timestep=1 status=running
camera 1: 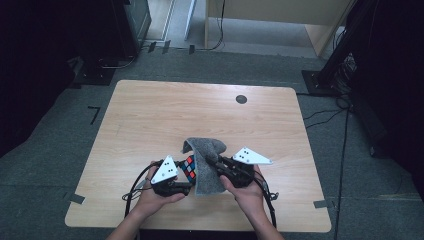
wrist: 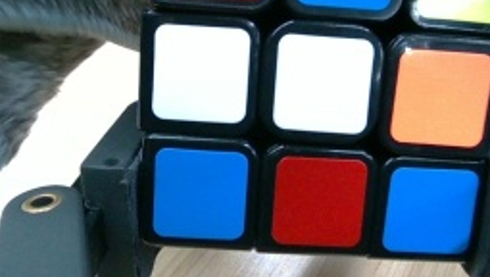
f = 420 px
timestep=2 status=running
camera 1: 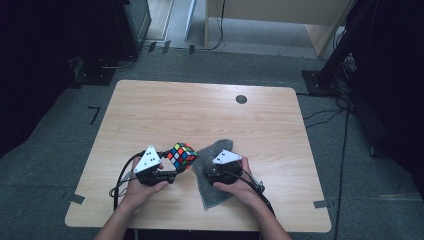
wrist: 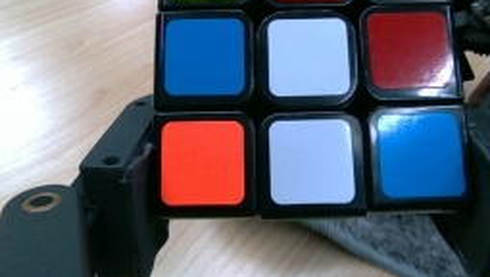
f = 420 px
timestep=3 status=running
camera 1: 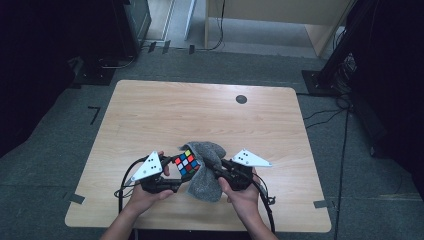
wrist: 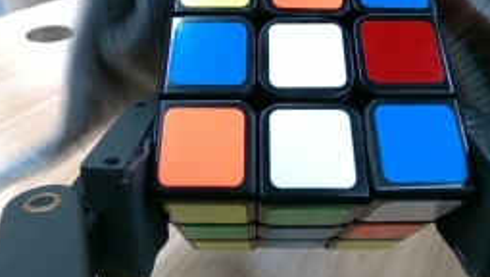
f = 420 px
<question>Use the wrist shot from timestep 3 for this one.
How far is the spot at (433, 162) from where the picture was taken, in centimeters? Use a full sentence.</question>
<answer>Looking through the camera, the spot at (433, 162) is about 7.9 centimetres away.</answer>
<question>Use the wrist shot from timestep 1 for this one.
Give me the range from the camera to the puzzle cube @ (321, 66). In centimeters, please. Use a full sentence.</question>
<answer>Looking through the camera, the puzzle cube @ (321, 66) is about 7.3 centimetres away.</answer>
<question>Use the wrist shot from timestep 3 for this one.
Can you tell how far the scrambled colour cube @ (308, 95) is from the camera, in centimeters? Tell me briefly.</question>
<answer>The depth at the scrambled colour cube @ (308, 95) is 8.6 centimetres.</answer>
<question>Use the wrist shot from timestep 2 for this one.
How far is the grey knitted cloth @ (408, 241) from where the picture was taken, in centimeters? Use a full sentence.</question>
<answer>In camera coordinates, the grey knitted cloth @ (408, 241) has a depth of 18.5 centimetres.</answer>
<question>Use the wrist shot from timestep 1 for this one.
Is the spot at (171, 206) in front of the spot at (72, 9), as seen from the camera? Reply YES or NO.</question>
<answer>YES</answer>
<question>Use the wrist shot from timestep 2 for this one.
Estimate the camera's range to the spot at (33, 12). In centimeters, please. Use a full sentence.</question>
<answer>The distance from the camera to the spot at (33, 12) is 34.5 centimetres.</answer>
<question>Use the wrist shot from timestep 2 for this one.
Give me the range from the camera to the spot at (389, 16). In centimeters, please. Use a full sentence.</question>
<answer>The distance between the lens and the spot at (389, 16) is 8.6 centimetres.</answer>
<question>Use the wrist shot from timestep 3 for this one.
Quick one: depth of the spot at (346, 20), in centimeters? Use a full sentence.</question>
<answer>The distance from the camera to the spot at (346, 20) is 9.3 centimetres.</answer>
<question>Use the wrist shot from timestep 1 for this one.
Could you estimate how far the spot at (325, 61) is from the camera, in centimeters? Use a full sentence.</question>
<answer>The distance from the camera to the spot at (325, 61) is 7.2 centimetres.</answer>
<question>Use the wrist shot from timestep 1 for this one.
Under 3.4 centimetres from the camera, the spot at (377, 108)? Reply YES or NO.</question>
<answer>NO</answer>
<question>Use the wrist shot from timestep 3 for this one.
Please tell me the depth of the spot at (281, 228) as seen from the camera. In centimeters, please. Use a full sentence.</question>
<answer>Looking through the camera, the spot at (281, 228) is about 9.3 centimetres away.</answer>
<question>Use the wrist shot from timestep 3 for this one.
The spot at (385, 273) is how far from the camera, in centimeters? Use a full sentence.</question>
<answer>The spot at (385, 273) lies at roughly 22.8 centimetres from the camera.</answer>
